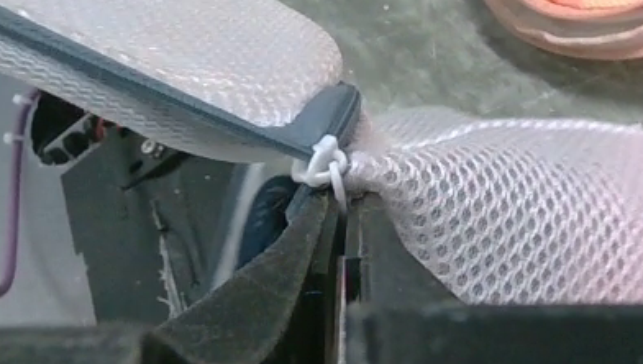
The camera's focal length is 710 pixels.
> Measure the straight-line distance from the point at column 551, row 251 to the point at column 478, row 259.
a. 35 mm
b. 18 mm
b.
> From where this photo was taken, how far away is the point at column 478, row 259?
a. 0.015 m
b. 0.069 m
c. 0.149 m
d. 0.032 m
c.
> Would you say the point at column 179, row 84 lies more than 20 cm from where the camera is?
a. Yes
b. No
b.
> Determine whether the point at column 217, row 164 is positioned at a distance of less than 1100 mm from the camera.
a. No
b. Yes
b.
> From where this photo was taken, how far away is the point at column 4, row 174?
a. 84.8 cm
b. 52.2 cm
b.
